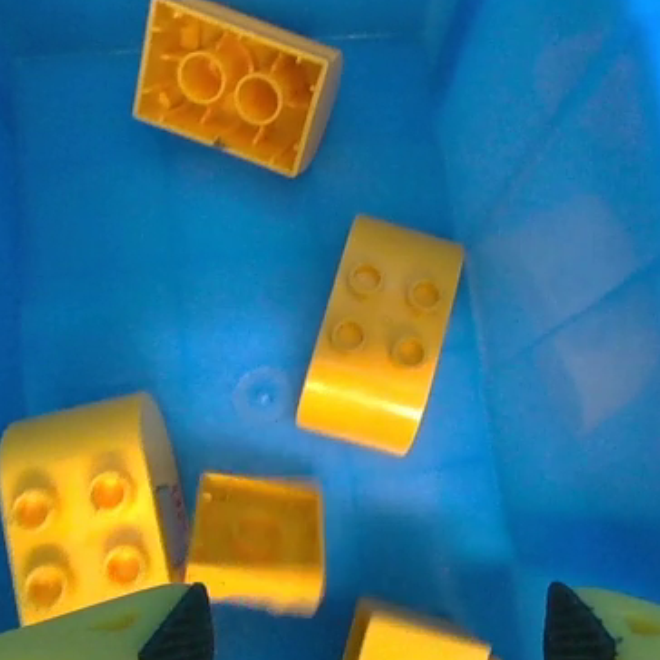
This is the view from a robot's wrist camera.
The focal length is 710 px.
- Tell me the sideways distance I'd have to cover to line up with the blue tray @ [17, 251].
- Left by 10.0 centimeters
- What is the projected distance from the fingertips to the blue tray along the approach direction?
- Approximately 11.7 centimeters
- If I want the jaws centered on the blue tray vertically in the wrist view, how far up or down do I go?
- Up by 1.3 centimeters
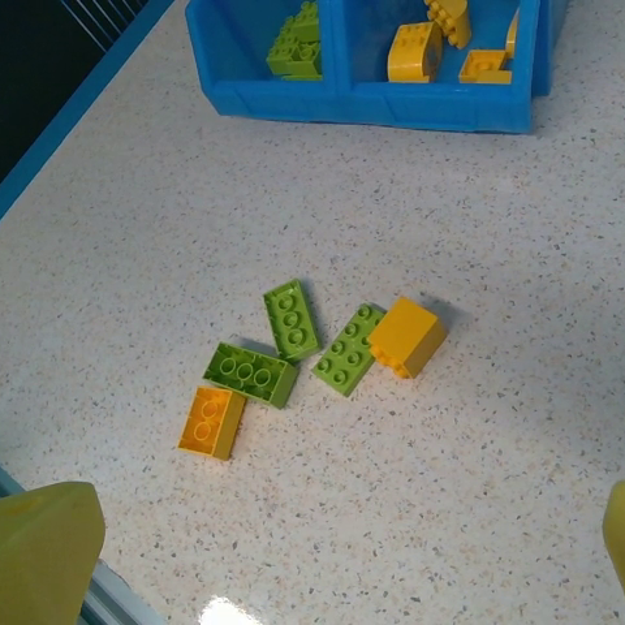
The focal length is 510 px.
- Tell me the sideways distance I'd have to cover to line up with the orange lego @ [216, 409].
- Left by 9.4 centimeters
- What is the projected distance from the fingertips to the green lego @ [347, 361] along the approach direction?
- Approximately 23.7 centimeters
